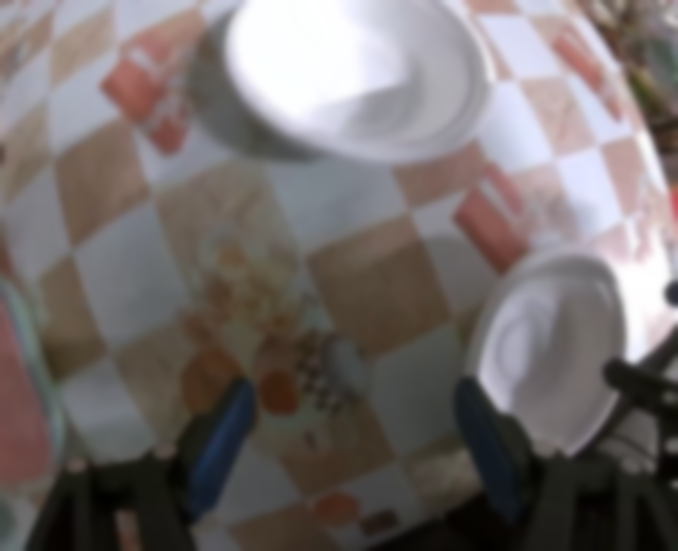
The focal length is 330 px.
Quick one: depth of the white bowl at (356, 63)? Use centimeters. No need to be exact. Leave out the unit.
17
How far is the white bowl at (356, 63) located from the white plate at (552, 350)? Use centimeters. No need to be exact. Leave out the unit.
22
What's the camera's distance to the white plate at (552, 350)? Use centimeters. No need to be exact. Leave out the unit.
19
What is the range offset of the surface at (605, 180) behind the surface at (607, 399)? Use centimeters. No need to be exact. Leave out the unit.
5
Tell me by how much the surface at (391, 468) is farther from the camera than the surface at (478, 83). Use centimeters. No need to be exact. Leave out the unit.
4
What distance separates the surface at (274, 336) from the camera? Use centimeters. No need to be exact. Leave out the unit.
16
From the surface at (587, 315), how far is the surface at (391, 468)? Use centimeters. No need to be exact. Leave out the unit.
16
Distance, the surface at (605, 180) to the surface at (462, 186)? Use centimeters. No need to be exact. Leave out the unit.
14
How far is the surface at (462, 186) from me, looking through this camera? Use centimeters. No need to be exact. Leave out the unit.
18
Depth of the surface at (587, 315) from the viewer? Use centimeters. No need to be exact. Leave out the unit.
16
